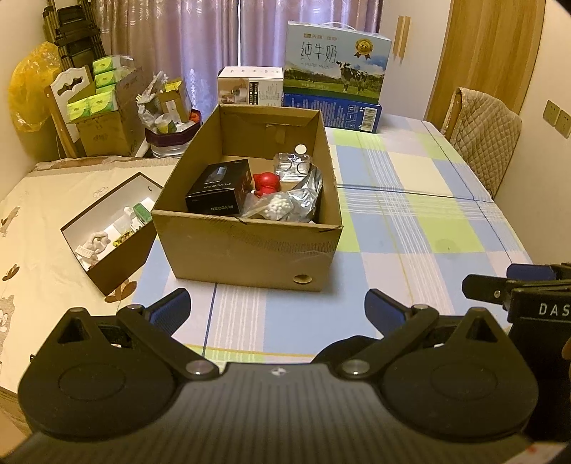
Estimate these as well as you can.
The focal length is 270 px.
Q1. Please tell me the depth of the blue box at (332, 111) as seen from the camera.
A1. Close to 69 cm.

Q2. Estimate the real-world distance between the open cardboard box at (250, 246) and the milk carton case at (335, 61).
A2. Looks like 56 cm.

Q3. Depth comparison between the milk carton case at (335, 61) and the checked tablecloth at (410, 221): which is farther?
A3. The milk carton case is deeper.

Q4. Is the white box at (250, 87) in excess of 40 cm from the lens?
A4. Yes

